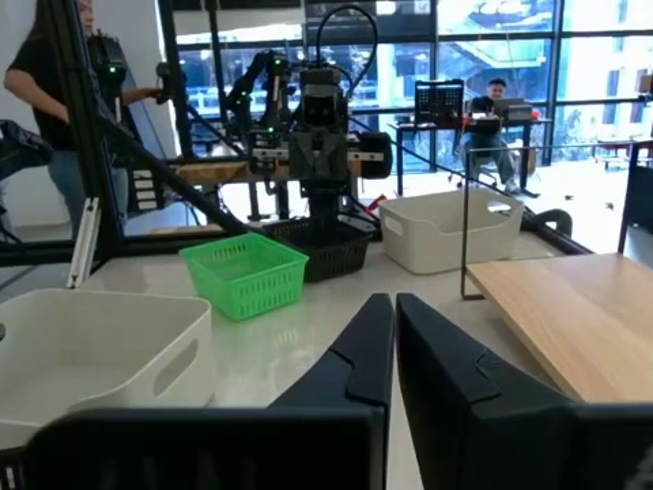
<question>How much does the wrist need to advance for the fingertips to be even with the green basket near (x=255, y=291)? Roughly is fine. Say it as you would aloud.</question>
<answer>Three hundred seventy-two millimetres.</answer>
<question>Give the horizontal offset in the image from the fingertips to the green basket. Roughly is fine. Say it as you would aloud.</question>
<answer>Left: one hundred thirty-five millimetres.</answer>
